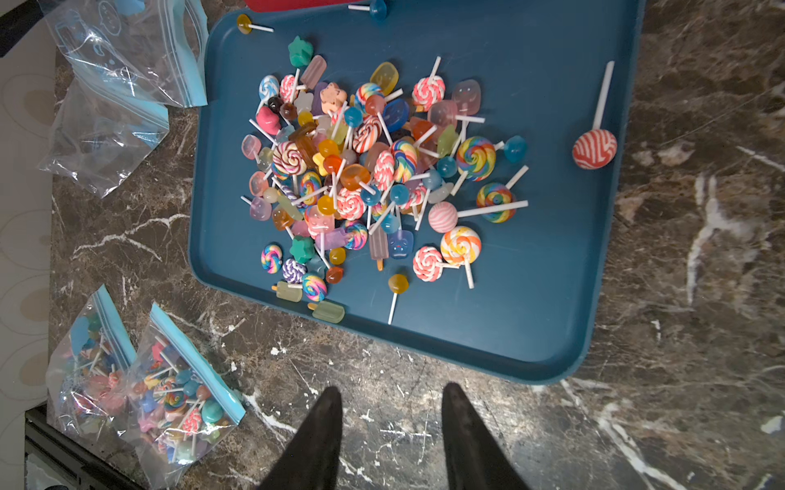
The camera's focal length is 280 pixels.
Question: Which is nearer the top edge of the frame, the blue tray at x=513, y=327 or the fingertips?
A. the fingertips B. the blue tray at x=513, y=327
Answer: B

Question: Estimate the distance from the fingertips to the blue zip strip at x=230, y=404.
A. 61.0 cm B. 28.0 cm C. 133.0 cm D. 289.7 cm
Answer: B

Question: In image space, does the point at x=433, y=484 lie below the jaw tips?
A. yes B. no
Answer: A

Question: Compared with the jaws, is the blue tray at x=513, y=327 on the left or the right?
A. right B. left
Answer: A

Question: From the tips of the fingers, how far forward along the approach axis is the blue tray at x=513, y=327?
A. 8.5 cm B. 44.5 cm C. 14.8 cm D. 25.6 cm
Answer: A

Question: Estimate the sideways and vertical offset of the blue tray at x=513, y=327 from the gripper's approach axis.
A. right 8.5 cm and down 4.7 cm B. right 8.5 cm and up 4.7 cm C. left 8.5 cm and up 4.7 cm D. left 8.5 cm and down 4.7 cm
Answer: A

